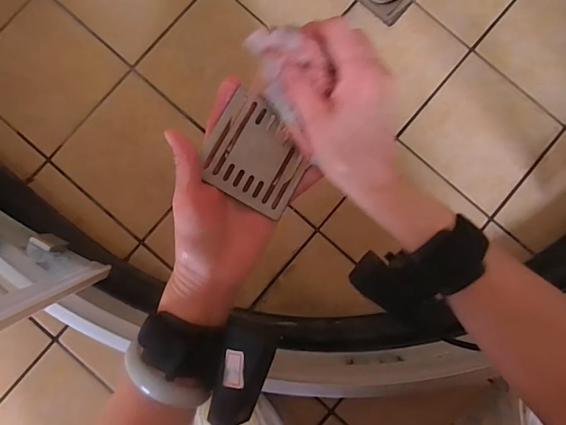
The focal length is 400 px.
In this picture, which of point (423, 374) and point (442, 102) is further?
point (442, 102)

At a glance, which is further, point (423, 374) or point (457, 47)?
point (457, 47)

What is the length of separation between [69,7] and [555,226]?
2.097ft

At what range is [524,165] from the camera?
49.2 cm

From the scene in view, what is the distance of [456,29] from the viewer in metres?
0.487

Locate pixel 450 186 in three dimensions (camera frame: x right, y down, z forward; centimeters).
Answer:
(20.1, -3.4, 49.0)

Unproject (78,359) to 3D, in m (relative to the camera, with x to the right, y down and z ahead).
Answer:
(-0.242, 0.170, 0.476)

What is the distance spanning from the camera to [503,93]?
49.2cm

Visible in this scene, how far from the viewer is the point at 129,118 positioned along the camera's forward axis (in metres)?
0.468

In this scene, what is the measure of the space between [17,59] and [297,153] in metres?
0.382

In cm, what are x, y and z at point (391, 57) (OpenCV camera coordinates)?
(13.2, -19.1, 47.6)

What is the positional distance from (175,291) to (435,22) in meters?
0.445

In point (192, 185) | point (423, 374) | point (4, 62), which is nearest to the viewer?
point (192, 185)

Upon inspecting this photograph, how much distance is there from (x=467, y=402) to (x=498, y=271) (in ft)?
0.950

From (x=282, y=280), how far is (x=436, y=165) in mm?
234

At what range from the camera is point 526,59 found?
483mm

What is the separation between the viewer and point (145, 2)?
45.7 cm

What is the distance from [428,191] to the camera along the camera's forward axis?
0.487m

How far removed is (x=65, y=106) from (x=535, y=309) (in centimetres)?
49.9

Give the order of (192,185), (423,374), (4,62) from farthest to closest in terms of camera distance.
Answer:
(4,62) > (423,374) > (192,185)

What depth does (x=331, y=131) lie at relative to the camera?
0.273 meters

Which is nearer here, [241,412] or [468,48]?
[241,412]

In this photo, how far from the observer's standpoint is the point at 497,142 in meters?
0.492
